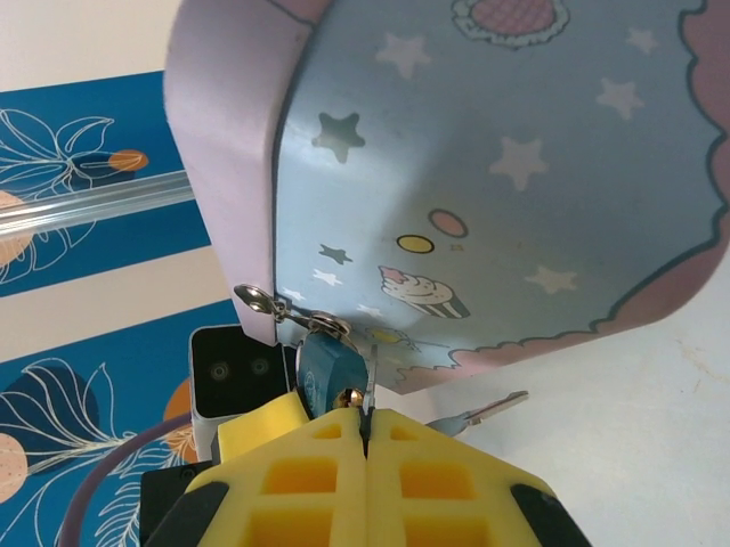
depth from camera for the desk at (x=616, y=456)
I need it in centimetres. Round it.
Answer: Approximately 20 cm.
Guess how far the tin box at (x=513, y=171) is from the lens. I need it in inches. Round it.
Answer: 2 in, roughly.
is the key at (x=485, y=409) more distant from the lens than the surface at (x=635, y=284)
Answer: Yes.
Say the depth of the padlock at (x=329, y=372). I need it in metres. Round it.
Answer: The depth is 0.11 m.
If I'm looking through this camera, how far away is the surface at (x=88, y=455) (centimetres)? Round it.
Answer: Roughly 69 cm.
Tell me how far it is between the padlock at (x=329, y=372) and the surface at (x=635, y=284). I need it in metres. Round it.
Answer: Looks like 0.07 m.
